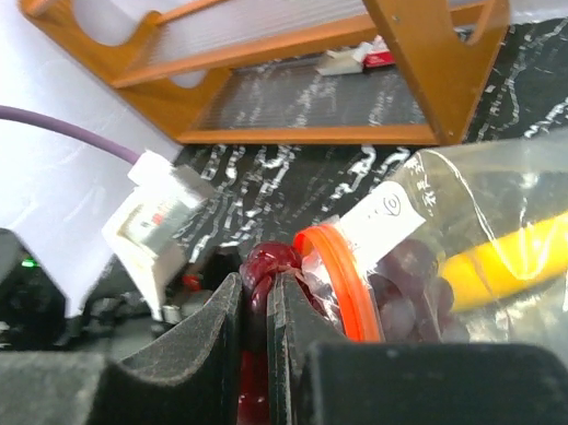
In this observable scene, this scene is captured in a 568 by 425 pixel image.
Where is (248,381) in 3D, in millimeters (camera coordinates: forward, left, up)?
(128, 11, -52)

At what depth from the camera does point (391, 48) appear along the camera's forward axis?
0.330 m

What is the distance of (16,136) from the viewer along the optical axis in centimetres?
60.7

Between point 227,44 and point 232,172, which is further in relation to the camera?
point 232,172

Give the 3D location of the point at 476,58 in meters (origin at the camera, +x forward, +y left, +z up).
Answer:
(0.424, -0.188, 0.150)

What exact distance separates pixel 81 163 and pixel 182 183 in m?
0.529

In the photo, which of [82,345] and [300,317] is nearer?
[300,317]

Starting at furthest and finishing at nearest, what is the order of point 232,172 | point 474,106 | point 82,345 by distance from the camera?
1. point 232,172
2. point 474,106
3. point 82,345

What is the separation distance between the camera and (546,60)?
41.6 cm

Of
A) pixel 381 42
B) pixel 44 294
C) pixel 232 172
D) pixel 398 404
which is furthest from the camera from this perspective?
pixel 232 172

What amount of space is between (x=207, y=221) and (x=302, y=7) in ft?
0.995

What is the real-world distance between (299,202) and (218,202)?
14.9 centimetres

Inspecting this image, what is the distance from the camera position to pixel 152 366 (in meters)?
0.069

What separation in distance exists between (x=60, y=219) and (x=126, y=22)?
320mm

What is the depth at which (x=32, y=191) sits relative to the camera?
633 millimetres

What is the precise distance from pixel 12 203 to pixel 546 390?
28.31 inches

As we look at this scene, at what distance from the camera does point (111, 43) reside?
0.651 m

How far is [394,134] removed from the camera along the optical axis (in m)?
0.448

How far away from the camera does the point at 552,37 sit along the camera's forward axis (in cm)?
42.7

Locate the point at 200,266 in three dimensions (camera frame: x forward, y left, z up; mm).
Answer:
(259, 50, -33)

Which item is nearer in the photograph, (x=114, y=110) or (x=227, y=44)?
(x=227, y=44)

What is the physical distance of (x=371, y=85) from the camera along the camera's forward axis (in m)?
0.549

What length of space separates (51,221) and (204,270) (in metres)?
0.507
